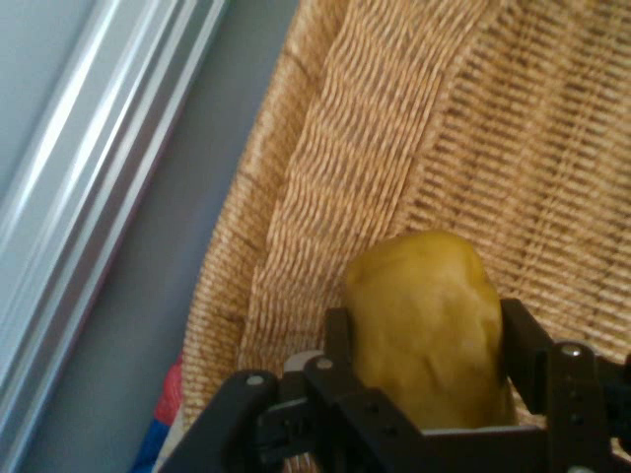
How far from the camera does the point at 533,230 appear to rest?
9.63 inches

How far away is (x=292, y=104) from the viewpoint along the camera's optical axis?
0.745ft

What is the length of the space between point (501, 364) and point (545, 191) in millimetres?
103

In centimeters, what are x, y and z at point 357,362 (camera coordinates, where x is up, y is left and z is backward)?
(-3.7, -1.2, -17.3)

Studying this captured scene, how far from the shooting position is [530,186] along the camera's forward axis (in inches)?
9.76

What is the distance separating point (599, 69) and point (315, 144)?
0.402ft

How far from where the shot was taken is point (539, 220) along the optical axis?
9.63 inches

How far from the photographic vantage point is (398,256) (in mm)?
182

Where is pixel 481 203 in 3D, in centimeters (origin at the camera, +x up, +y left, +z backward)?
(1.4, -6.9, -25.1)

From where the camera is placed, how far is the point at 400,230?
253 mm

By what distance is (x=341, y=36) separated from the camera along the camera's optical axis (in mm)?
239

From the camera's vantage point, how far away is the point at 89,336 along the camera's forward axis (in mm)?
427

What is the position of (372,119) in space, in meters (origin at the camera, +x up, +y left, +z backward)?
(0.049, -0.024, -0.251)

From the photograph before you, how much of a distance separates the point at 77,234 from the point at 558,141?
306mm

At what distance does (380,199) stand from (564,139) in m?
0.080

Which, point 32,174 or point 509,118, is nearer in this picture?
point 509,118

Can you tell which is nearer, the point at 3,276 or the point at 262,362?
the point at 262,362

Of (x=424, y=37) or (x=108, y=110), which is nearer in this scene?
(x=424, y=37)

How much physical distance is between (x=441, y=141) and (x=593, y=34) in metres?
0.076

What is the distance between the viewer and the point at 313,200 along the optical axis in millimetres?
242

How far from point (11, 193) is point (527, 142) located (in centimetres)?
32.1
